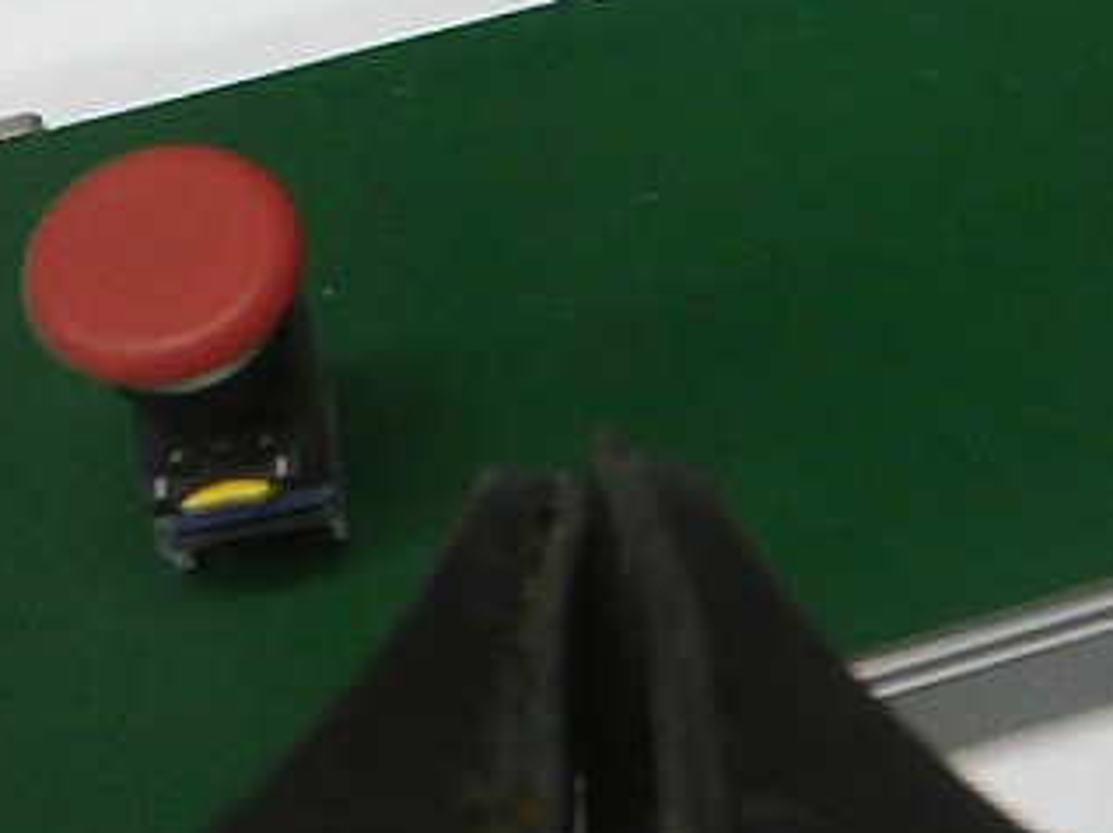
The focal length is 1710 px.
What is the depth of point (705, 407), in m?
0.30
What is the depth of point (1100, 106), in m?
0.33
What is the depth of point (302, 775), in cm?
7.7
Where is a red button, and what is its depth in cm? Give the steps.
Pixel: (166, 257)
Edge pixels: (26, 266), (299, 266)
Size in the image = 299 − 26 = 273 px
Real size ≈ 3.7 cm
Distance from the camera = focal length × real size ÷ size in the image = 1710 × 3.7 ÷ 273 = 23.2 cm
